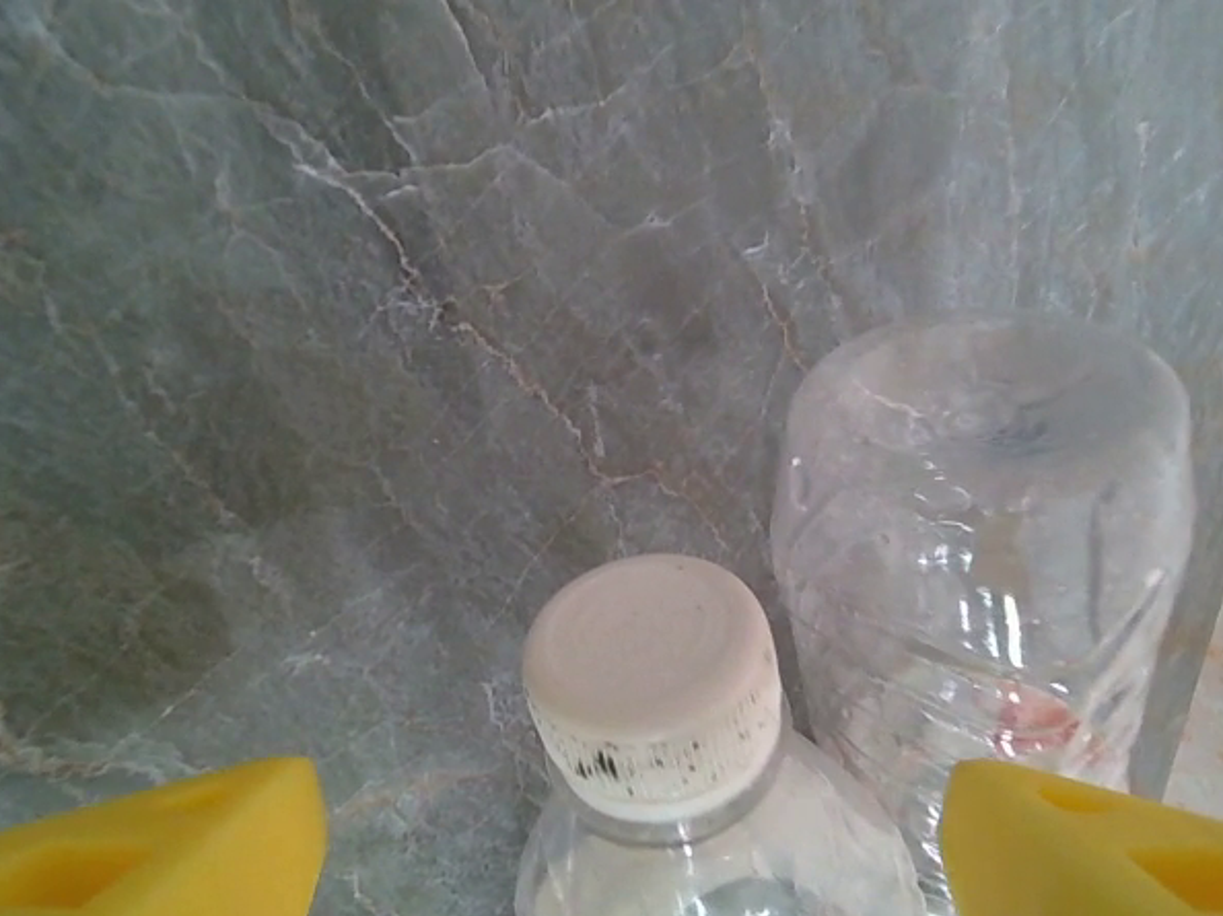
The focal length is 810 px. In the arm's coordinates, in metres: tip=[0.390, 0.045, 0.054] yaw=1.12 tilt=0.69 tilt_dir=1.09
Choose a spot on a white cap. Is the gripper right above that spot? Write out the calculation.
White cap: at (651, 657)
Spot straight below the gripper: (629, 794)
Error right in the picture ≈ 0.007 m
Error up in the picture ≈ 0.013 m
Picture right, in the arm's axes = (cos(yaw), sin(yaw)) = (cos(1.12), sin(1.12)) = (0.436, 0.900)
Picture up, in the arm's axes = (-sin(yaw), cos(yaw)) = (-0.900, 0.436)
Move = error right · picture right + error up · picture up = 0.007 · (0.436, 0.900) + 0.013 · (-0.900, 0.436) = (-0.009, 0.012) m
New position = tip + move = (0.390, 0.045) + (-0.009, 0.012) = (0.381, 0.057) m
Length of the move = √((-0.009)² + 0.012²) = 0.015 m
Lined up (within 0.02 m)? 0.015 < 0.02, so yes
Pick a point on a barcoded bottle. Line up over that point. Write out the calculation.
Barcoded bottle: at (705, 853)
Spot straight below the gripper: (629, 794)
Error right in the picture ≈ 0.010 m
Error up in the picture ≈ -0.016 m
Picture right, in the arm's axes = (cos(yaw), sin(yaw)) = (cos(1.12), sin(1.12)) = (0.436, 0.900)
Picture up, in the arm's axes = (-sin(yaw), cos(yaw)) = (-0.900, 0.436)
Move = error right · picture right + error up · picture up = 0.010 · (0.436, 0.900) + (-0.016) · (-0.900, 0.436) = (0.019, 0.002) m
New position = tip + move = (0.390, 0.045) + (0.019, 0.002) = (0.409, 0.047) m
Length of the move = √(0.019² + 0.002²) = 0.019 m
Lined up to begin with (within 0.02 m)? 0.019 < 0.02, so yes
